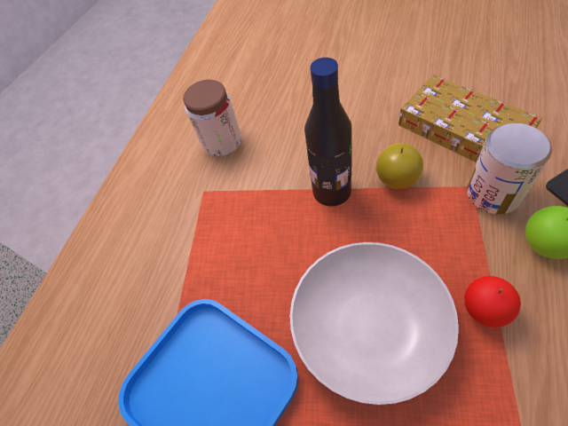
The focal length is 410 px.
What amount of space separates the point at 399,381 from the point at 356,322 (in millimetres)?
85

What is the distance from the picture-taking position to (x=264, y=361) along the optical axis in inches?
19.99

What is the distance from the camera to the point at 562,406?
445mm

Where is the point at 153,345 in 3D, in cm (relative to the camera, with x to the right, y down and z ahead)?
(-16.7, 16.9, 52.2)

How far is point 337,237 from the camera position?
589 millimetres

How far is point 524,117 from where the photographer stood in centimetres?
61.2

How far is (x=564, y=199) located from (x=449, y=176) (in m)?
0.152

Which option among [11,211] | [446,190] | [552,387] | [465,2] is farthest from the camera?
[11,211]

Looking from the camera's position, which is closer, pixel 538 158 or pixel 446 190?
pixel 538 158

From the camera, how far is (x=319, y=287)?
53.3cm

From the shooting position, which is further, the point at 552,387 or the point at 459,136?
the point at 459,136

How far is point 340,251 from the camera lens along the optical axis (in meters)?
0.534

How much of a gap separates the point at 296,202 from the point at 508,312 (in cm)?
31.6

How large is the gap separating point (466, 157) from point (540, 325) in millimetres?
263

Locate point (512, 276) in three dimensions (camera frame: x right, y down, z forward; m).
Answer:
(0.294, 0.082, 0.527)

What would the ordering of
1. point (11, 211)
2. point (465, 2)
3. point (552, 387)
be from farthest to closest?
point (11, 211)
point (465, 2)
point (552, 387)

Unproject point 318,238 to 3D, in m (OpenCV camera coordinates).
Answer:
(0.049, 0.037, 0.593)

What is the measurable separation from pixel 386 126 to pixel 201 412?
0.511 metres

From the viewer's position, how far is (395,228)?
584mm

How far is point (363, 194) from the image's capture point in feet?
2.041

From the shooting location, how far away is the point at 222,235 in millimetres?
617

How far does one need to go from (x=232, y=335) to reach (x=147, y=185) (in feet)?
1.012
